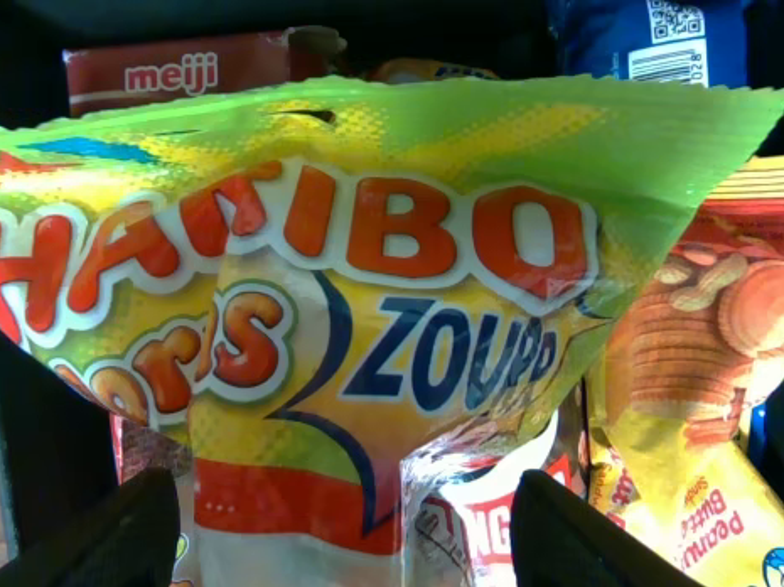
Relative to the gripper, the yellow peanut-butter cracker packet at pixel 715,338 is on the right.
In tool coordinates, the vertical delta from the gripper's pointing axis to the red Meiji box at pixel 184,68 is 66 millimeters up.
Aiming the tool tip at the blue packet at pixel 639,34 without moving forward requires 71 millimeters right and 73 millimeters up.
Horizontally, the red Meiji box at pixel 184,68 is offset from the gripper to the left.
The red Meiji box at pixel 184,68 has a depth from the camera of 126 millimeters.
